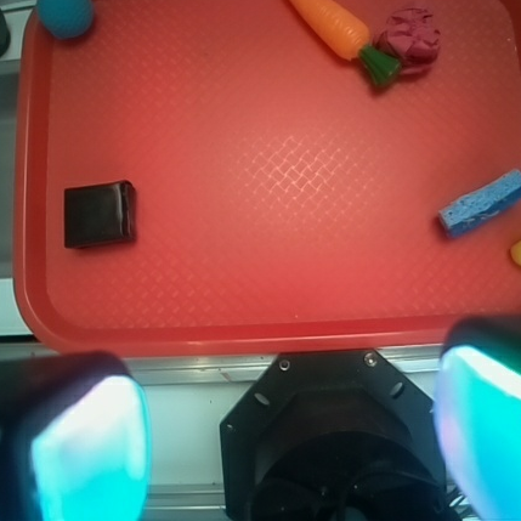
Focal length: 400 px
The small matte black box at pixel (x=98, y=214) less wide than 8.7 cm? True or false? true
